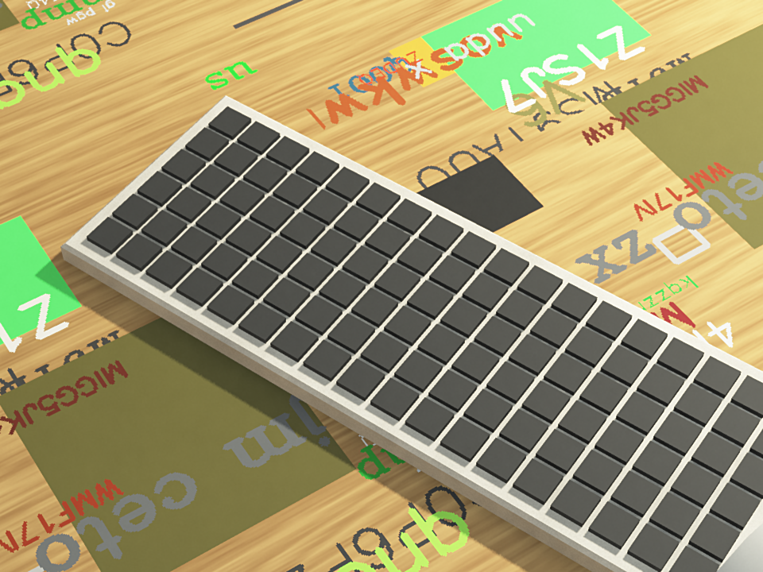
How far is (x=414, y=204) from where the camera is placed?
2.574 feet

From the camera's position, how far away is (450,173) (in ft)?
2.69

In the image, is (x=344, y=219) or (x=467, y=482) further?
(x=344, y=219)

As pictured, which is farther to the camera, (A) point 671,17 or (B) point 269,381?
(A) point 671,17

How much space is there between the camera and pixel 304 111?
0.85 meters

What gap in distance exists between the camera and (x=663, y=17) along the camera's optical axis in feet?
2.94

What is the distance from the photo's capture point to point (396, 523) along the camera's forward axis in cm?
68.9

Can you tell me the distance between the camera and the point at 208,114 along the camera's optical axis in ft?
2.72

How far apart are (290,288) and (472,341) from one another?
0.09 m

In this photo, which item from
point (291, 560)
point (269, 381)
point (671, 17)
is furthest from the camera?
point (671, 17)

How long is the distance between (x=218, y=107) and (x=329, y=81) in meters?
0.07

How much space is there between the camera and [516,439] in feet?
2.29

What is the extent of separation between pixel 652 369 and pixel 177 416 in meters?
0.22

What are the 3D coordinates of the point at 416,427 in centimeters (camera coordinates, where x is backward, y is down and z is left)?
(-70.0, 6.3, -1.6)

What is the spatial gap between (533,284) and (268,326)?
129 mm

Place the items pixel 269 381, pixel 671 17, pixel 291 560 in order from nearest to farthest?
1. pixel 291 560
2. pixel 269 381
3. pixel 671 17

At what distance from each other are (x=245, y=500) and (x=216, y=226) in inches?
5.85

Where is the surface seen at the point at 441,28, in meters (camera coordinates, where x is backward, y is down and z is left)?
(-0.891, -0.146, -0.034)

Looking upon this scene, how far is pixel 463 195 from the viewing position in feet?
2.66

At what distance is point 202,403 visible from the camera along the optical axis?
729 millimetres

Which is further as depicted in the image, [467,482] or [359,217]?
[359,217]

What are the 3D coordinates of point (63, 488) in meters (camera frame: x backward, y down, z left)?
(-0.700, 0.091, 0.142)

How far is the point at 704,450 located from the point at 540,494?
0.08m
